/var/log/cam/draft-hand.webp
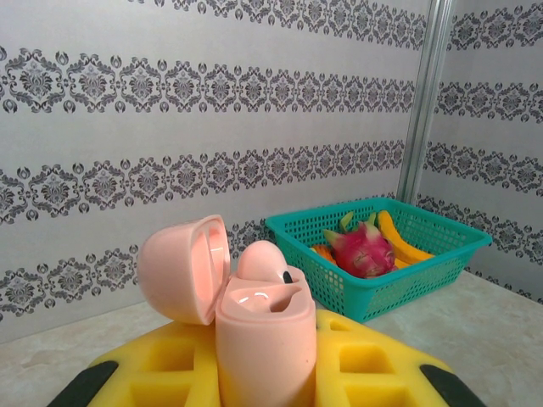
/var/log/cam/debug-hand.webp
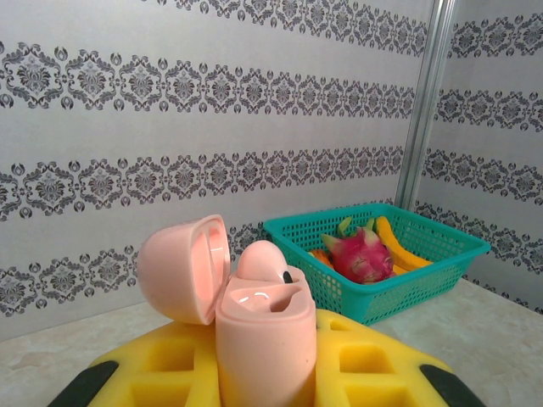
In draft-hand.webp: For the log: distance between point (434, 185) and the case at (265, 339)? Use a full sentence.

Measured point to point, point (434, 185) and the case at (265, 339) are 85.4 cm apart.

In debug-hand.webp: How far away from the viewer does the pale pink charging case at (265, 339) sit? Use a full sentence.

The distance between the camera and the pale pink charging case at (265, 339) comes out to 6.0 cm.

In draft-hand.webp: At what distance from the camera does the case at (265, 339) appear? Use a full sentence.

The case at (265, 339) has a depth from the camera of 5.9 cm.

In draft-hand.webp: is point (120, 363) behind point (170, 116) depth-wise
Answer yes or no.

no

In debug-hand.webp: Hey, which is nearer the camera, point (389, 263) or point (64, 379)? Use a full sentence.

For point (389, 263) versus point (64, 379), closer to the camera is point (64, 379).

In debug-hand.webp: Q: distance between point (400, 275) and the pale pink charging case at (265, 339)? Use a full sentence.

The segment joining point (400, 275) and the pale pink charging case at (265, 339) has a length of 45.2 cm.

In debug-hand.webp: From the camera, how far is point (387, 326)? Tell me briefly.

The camera depth at point (387, 326) is 52.6 cm.

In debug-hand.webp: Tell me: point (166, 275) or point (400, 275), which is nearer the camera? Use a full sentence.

For point (166, 275) versus point (400, 275), closer to the camera is point (166, 275).

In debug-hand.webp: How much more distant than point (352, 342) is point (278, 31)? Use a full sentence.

Along the optical axis, point (278, 31) lies beyond point (352, 342) by 46.7 cm.

